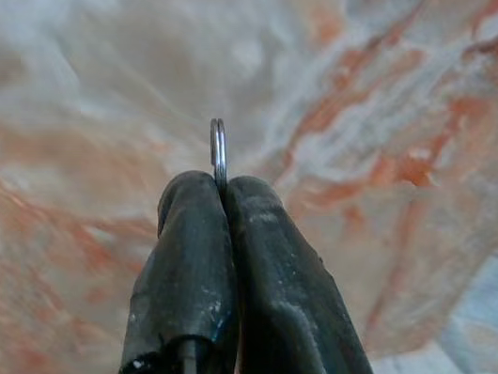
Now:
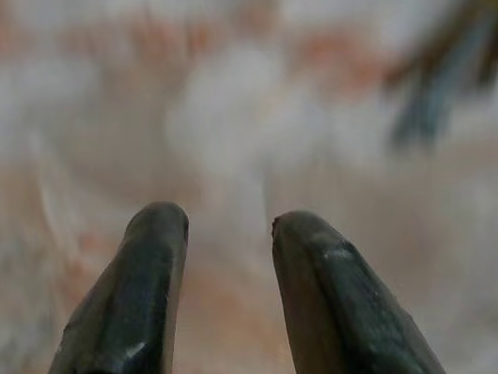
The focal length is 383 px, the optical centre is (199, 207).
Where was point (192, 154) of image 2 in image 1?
[11, 55]
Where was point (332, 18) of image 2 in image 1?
out of view
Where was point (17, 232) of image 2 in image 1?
out of view
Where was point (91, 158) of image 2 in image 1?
out of view
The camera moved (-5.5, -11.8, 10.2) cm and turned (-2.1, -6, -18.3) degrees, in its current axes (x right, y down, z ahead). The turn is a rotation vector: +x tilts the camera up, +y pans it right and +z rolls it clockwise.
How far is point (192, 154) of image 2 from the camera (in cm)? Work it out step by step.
Same point in image 1: (11, 55)
Lens distortion: small
With the camera's turn undone = (11, 55) rotated by (2.1, 6, 18.3) degrees = (112, 0)
Shift in y = 0 - 154 = -154 px
Pixels from centre = 0 - 207 = -207 px
Depth = (focal length * move down - pixels from centre * move ahead) / shift = (383 * (-11.8) - (-207) * 10.2) / (-154) = (-4519.4 - (-2111.4)) / (-154) = -2408 / (-154) = 15.6 cm
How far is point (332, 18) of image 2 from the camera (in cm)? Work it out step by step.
Same point in image 1: out of view, so can't triangulate
Estimated depth ≈ 12.2 cm
